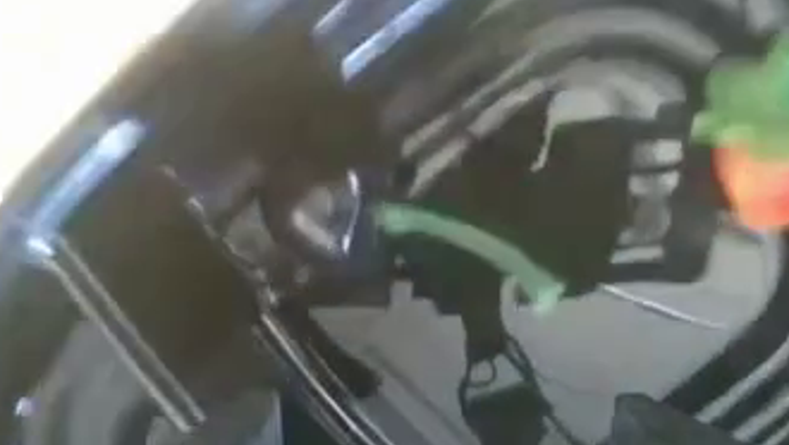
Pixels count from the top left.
The TCP, moving up or down in the tool frame to center on the green stem @ column 402, row 218, needs to go 0.02 m up.
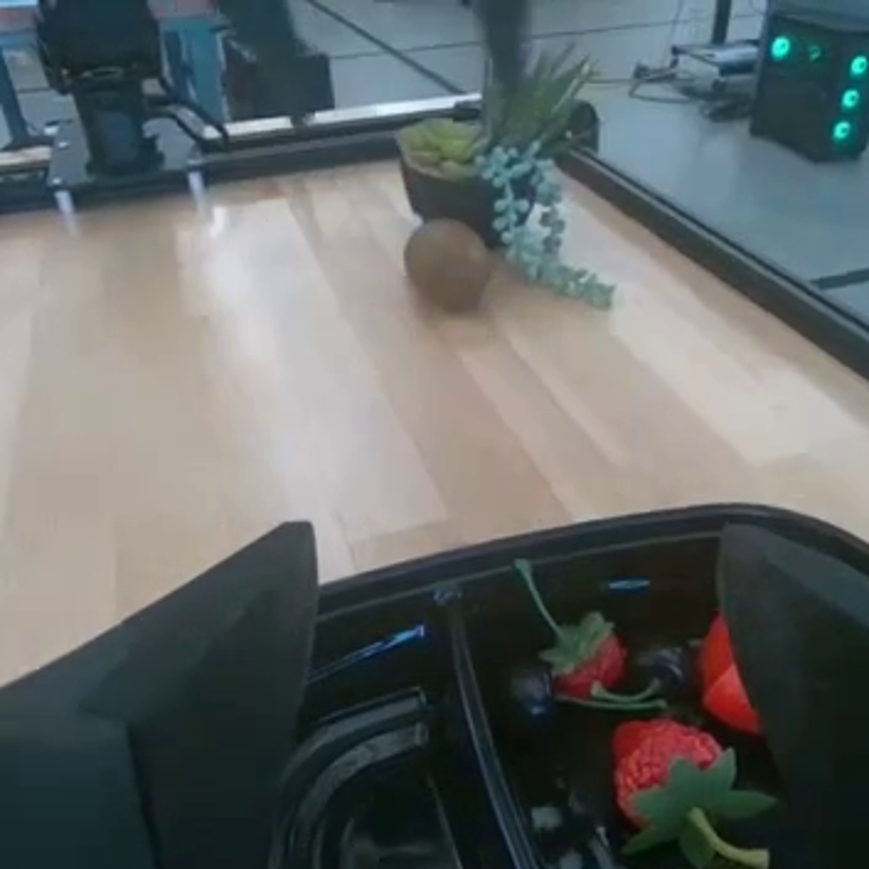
The TCP, moving up or down in the tool frame to center on the strawberry @ column 675, row 774, needs to go 0.11 m down.
